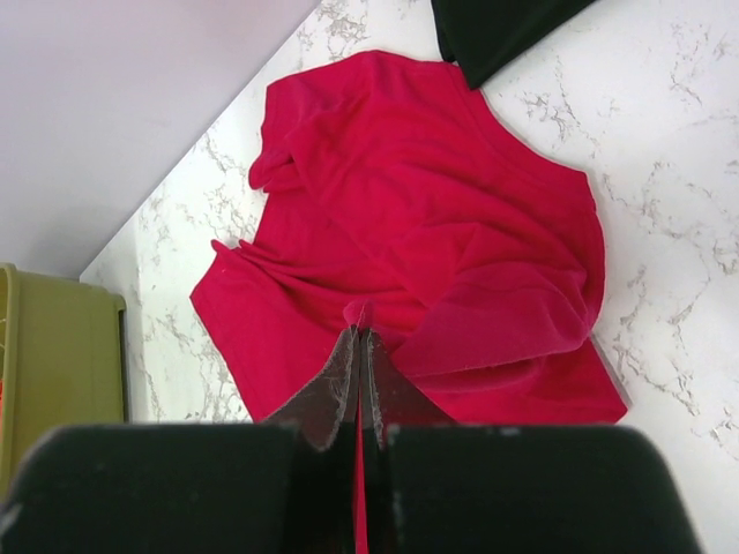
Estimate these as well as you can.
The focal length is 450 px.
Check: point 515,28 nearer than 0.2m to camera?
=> no
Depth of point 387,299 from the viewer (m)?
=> 0.410m
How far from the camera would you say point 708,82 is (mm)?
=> 284mm
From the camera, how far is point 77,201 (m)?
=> 0.746m
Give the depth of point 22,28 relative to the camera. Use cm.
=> 49.2cm
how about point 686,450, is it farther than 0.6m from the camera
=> no
